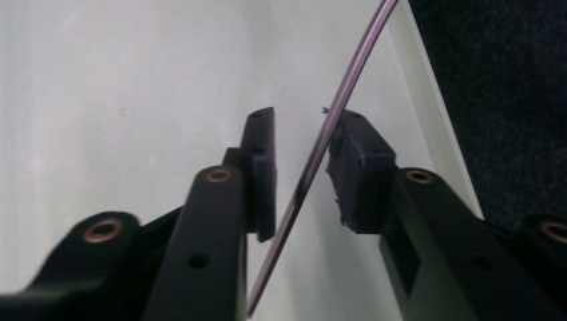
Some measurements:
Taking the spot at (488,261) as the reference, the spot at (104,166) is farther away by 119 millimetres.
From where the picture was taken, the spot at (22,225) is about 167 millimetres away.
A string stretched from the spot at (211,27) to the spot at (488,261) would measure 181 millimetres.
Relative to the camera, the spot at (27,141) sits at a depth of 176 millimetres.
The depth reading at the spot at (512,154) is 158 millimetres.
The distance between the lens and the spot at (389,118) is 157 millimetres.
